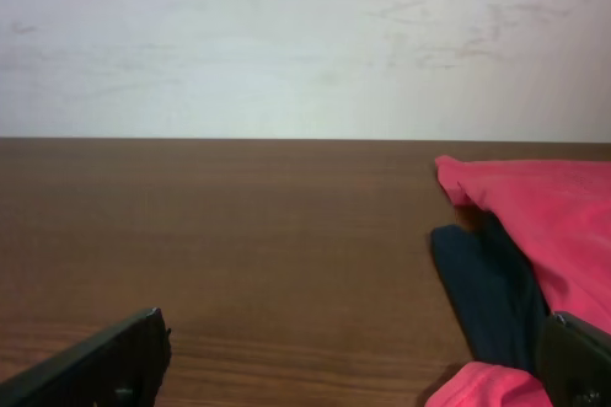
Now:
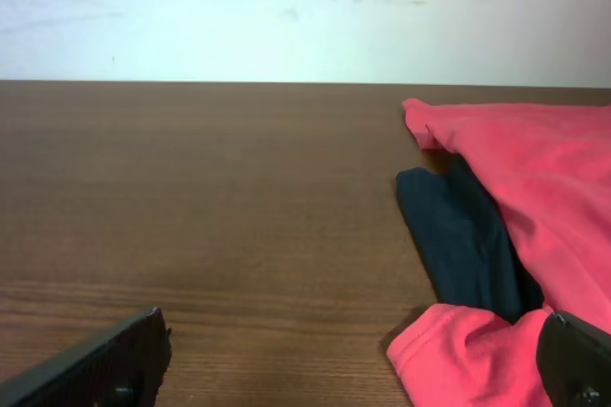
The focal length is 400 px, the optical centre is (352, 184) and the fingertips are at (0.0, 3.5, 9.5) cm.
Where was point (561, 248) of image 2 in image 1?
[595, 309]
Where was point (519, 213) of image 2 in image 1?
[552, 272]
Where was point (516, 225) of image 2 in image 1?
[550, 284]
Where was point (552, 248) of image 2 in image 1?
[586, 309]
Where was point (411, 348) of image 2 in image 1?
[447, 406]
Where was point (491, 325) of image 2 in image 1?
[527, 386]
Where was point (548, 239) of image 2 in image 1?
[582, 299]
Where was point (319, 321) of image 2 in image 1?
[357, 375]
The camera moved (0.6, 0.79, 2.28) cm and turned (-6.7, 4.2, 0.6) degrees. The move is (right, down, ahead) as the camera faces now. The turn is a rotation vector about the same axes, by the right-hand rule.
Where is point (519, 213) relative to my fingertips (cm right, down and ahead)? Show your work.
In image 1: (552, 272)
Lens distortion: small
Corrected for the turn = (552, 272) rotated by (6.7, -4.2, -0.6) degrees = (514, 220)
Parallax in y = 220 − 213 = 7 px, too small to triangulate
Estimated depth ≈ 30.5 cm
Right of the camera = (x − centre x) × depth / focal length = (519 − 352) × 30.5 / 400 = 12.7 cm
Down from the camera = (y − centre y) × depth / focal length = (213 − 184) × 30.5 / 400 = 2.2 cm
From the fingertips = (right, down, depth) − fingertips = (12.7, 2.2, 30.5) − (0.0, 3.5, 9.5) = (12.7, -1.3, 21.0) cm
Between the fingers? no
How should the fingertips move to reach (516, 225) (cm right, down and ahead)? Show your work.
In image 1: (550, 284)
Lens distortion: small
Corrected for the turn = (550, 284) rotated by (6.7, -4.2, -0.6) degrees = (512, 231)
Parallax in y = 231 − 225 = 6 px, too small to triangulate
Estimated depth ≈ 30.4 cm
Right of the camera = (x − centre x) × depth / focal length = (516 − 352) × 30.4 / 400 = 12.5 cm
Down from the camera = (y − centre y) × depth / focal length = (225 − 184) × 30.4 / 400 = 3.1 cm
From the fingertips = (right, down, depth) − fingertips = (12.5, 3.1, 30.4) − (0.0, 3.5, 9.5) = (12.5, -0.4, 20.9) cm
Between the fingers? no
